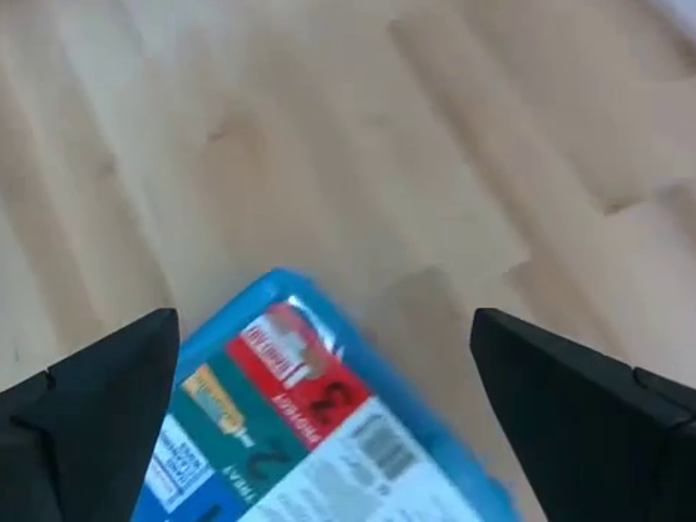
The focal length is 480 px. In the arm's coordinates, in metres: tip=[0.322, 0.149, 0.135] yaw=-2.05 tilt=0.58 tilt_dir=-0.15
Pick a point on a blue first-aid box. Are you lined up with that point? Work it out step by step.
Blue first-aid box: pixel (191, 493)
Going straight down, the gripper lands at: (369, 341)
Gap right in the image ≈ -0.076 m
Gap up in the image ≈ -0.064 m
Image right, in the arm's axes = (cos(yaw), sin(yaw)) = (cos(-2.05), sin(-2.05)) = (-0.461, -0.887)
Image up, in the arm's axes = (-sin(yaw), cos(yaw)) = (0.887, -0.461)
Move = gap right · image right + gap up · image up = -0.076 · (-0.461, -0.887) + (-0.064) · (0.887, -0.461) = (-0.022, 0.097) m
Goal = tip + move = (0.322, 0.149) + (-0.022, 0.097) = (0.300, 0.246) m
Length of the move = √((-0.022)² + 0.097²) = 0.099 m
Lined up (within 0.02 m)? 0.099 ≥ 0.02, so no
